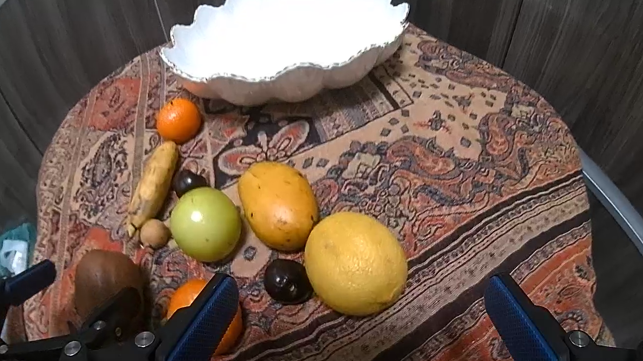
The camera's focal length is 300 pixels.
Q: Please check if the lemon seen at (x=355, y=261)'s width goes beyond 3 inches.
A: No
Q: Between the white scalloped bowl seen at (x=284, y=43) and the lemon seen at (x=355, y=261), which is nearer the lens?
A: lemon
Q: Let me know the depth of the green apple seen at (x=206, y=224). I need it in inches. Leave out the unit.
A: 6.5
